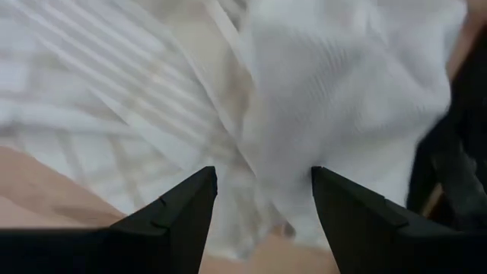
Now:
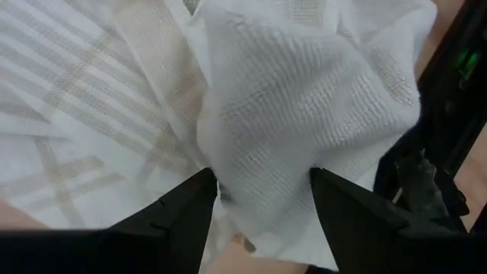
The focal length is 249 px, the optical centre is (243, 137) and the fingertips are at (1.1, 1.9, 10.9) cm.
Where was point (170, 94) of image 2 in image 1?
[221, 96]
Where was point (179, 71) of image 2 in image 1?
[229, 77]
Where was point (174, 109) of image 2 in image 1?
[225, 108]
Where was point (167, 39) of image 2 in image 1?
[218, 51]
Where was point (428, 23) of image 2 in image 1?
[459, 22]
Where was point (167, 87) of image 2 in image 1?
[219, 90]
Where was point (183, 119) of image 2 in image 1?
[232, 117]
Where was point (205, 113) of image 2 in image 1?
[251, 109]
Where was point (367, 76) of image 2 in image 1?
[395, 69]
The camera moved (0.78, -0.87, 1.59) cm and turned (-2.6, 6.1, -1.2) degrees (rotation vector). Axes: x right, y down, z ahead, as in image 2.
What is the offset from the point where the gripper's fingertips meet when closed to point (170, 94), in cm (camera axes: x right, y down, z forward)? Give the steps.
Match in image 1: (221, 96)
Lens distortion: small
Corrected for the turn = (221, 96) rotated by (2.6, -6.1, 1.2) degrees = (195, 83)
Parallax in x = 195 − 170 = 25 px
Pixels from centre = 195 − 243 = -48 px
Depth = (focal length × move right − pixels from centre × move ahead) / parallax = (249 × 0.78 − (-48) × 1.59) / 25 = (194.22 − (-76.32)) / 25 = 270.54 / 25 = 10.8 cm
Right of the camera = (x − centre x) × depth / focal length = (170 − 243) × 10.8 / 249 = -3.2 cm
Down from the camera = (y − centre y) × depth / focal length = (94 − 137) × 10.8 / 249 = -1.9 cm
Offset = (right, down, depth) − fingertips = (-3.2, -1.9, 10.8) − (1.1, 1.9, 10.9) = (-4.3, -3.8, -0.1) cm
Would closing now pinch that exact spot? no
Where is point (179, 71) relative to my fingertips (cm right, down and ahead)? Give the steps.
Match in image 1: (229, 77)
Lens distortion: small
Corrected for the turn = (229, 77) rotated by (2.6, -6.1, 1.2) degrees = (203, 64)
Parallax in x = 203 − 179 = 24 px
Pixels from centre = 203 − 243 = -40 px
Depth = (focal length × move right − pixels from centre × move ahead) / parallax = (249 × 0.78 − (-40) × 1.59) / 24 = (194.22 − (-63.6)) / 24 = 257.82 / 24 = 10.7 cm
Right of the camera = (x − centre x) × depth / focal length = (179 − 243) × 10.7 / 249 = -2.8 cm
Down from the camera = (y − centre y) × depth / focal length = (71 − 137) × 10.7 / 249 = -2.8 cm
Offset = (right, down, depth) − fingertips = (-2.8, -2.8, 10.7) − (1.1, 1.9, 10.9) = (-3.9, -4.7, -0.2) cm
Would closing now pinch that exact spot? no
